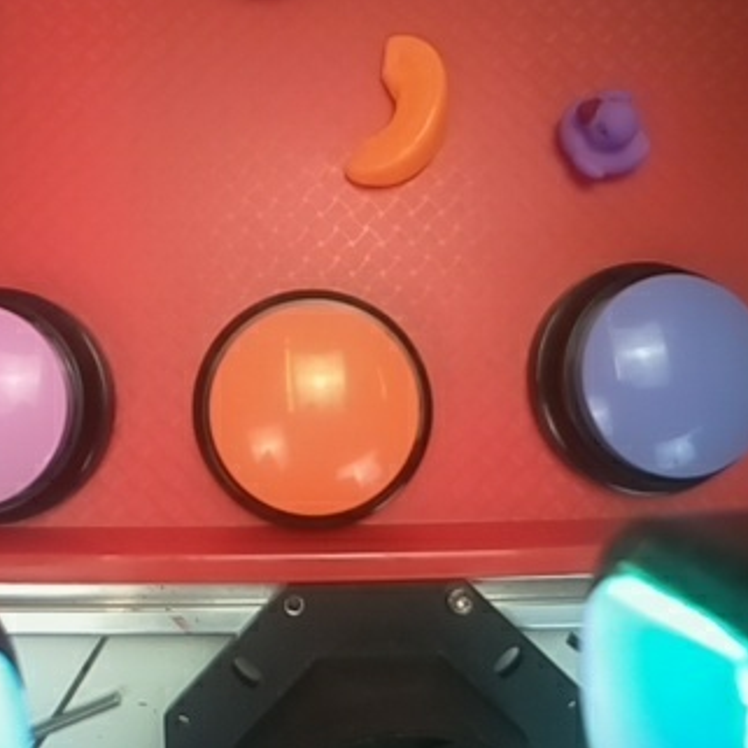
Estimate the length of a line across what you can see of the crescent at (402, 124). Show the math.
Actual size ≈ 5.9 cm
Endpoints: (382, 186), (428, 45)
Size in pixels = √((428 − 382)² + (186 − 45)²) = 148 px
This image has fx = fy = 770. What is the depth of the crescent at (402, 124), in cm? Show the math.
Distance = focal length × actual size ÷ size in pixels = 770 × 5.9 ÷ 148 = 30.7 cm
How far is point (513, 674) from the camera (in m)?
0.254
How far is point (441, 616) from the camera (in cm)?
26.2
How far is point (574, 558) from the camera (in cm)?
27.8
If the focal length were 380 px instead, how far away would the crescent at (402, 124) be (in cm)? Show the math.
Distance = focal length × actual size ÷ size in pixels = 380 × 5.9 ÷ 148 = 15.1 cm
